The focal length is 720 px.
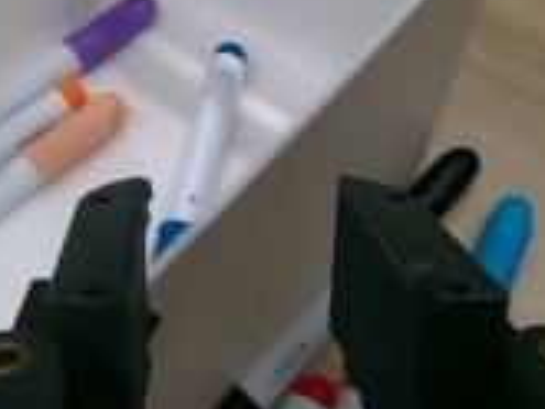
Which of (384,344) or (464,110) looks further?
(464,110)

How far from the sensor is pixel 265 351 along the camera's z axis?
24.4 cm

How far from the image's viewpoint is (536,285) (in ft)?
0.90

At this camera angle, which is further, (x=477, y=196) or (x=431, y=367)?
(x=477, y=196)

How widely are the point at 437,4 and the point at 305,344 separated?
12.9 cm

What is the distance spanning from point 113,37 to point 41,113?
5.0 centimetres

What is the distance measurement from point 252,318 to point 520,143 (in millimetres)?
156

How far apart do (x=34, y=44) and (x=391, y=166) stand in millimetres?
168

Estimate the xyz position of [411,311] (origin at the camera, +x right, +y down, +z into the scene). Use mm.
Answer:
(14, 11, 75)

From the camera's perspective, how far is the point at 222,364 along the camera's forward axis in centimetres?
20.6

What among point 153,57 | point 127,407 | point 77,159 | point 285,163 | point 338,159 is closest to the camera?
point 127,407

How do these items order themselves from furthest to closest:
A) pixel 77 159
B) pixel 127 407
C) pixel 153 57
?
pixel 153 57
pixel 77 159
pixel 127 407

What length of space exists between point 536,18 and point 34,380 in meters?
0.31

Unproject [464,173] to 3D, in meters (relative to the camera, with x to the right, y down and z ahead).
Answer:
(0.070, -0.012, 0.278)

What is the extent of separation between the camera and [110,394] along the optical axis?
0.07 meters

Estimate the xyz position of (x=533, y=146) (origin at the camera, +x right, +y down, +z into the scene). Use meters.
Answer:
(0.102, -0.023, 0.299)

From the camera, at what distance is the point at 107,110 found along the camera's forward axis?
28.6cm

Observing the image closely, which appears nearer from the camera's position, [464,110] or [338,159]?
[338,159]

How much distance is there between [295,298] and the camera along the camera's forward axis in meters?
0.23

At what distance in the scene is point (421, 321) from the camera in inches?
2.90

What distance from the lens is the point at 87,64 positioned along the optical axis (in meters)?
0.30

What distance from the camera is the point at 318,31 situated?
0.29 m

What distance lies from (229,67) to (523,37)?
12.9 cm
